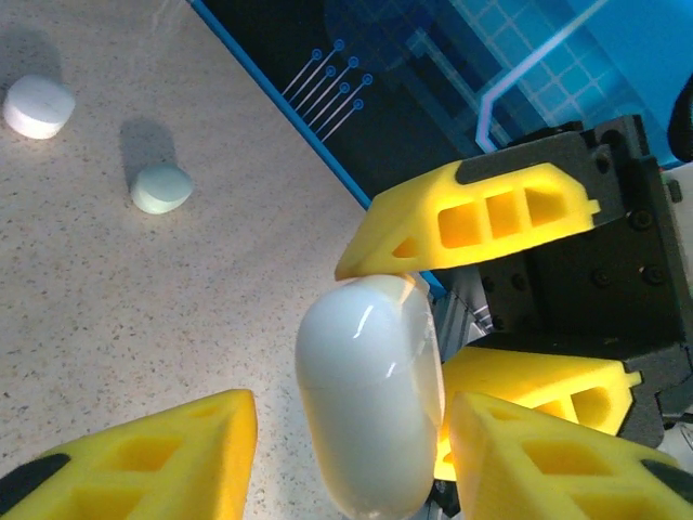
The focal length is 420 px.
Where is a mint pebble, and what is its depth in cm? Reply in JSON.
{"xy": [162, 187], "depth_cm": 37.8}
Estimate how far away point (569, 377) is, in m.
0.108
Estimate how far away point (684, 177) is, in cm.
15.2
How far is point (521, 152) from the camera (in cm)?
10.5
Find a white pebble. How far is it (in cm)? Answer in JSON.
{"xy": [38, 105], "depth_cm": 33.1}
